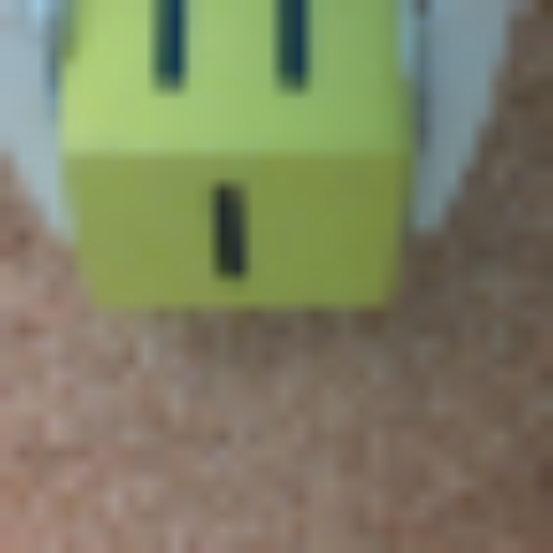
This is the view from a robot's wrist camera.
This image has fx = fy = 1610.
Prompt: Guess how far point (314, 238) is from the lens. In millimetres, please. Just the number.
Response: 184

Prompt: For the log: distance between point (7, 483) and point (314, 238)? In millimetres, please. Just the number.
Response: 64

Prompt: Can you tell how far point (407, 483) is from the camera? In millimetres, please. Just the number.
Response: 216

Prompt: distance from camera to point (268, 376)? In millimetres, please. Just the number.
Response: 225

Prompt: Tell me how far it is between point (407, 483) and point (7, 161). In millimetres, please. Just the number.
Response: 78

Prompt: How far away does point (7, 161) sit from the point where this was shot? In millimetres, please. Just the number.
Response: 244

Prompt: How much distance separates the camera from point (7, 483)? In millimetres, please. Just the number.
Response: 221

